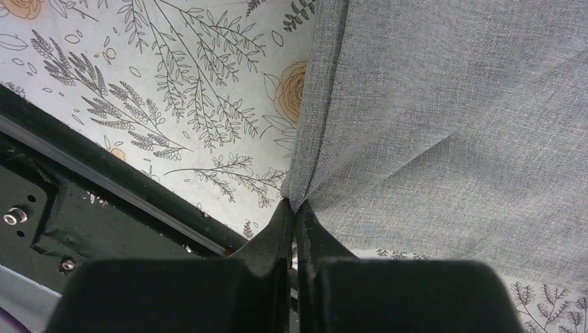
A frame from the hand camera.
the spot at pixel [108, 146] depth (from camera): 20.4 cm
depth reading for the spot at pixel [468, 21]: 15.0 cm
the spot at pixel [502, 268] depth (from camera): 21.2 cm
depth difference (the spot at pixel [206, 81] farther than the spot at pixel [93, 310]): 14.9 cm
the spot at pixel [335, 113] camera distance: 16.6 cm
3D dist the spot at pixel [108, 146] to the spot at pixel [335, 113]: 15.6 cm
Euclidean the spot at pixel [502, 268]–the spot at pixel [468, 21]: 17.0 cm
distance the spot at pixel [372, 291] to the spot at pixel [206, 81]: 17.4 cm
